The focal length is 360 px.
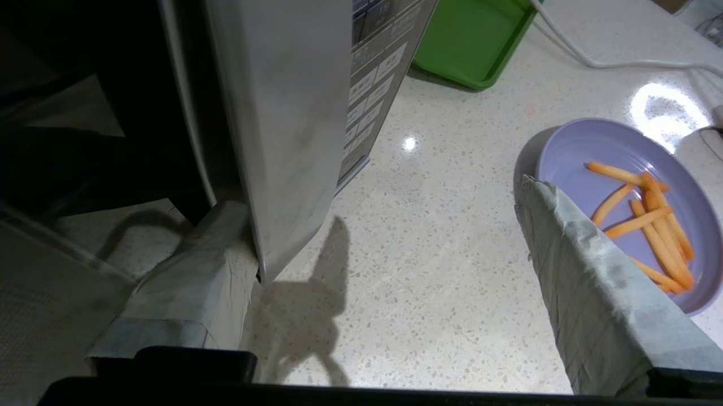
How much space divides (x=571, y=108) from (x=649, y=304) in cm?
39.6

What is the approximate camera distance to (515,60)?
0.412 m

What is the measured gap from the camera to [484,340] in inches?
10.57

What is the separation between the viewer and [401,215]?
0.298 m

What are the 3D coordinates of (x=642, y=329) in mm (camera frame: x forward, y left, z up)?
(71, -55, -25)

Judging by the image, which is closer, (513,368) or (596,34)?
(513,368)

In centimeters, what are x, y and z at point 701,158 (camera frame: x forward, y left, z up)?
(43.8, -41.3, 5.5)

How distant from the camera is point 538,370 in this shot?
269 millimetres

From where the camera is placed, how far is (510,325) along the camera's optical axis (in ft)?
0.911

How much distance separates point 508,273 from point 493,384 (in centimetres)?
8.5

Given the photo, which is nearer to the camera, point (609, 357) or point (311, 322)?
point (609, 357)

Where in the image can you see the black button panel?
(378, 73)

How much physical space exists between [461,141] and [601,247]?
0.266 meters

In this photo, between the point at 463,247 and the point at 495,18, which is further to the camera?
the point at 495,18

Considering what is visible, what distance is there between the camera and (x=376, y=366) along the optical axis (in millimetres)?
246

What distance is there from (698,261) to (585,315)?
1.259ft

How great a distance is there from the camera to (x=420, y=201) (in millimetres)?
308

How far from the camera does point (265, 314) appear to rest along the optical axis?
245 mm
